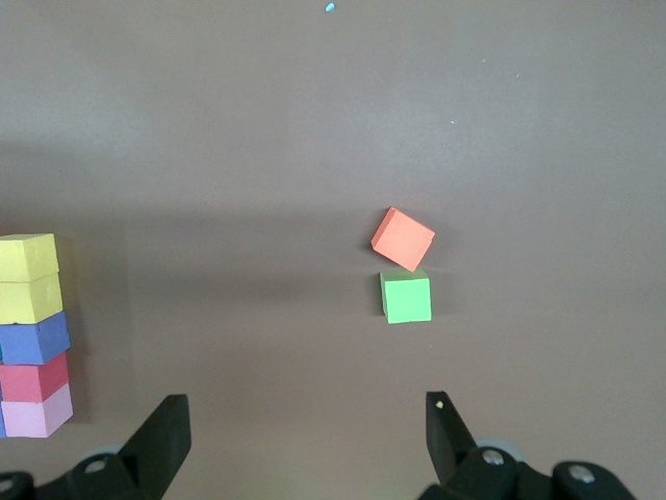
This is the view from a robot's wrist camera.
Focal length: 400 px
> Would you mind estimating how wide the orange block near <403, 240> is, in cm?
I'd estimate 6.7 cm.
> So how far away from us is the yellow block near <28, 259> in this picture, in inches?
Roughly 21.7 in.
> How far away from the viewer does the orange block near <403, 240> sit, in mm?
It's roughly 519 mm from the lens.
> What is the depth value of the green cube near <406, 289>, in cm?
It's about 53.2 cm away.
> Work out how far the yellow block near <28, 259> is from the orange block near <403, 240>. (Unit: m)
Approximately 0.513 m.
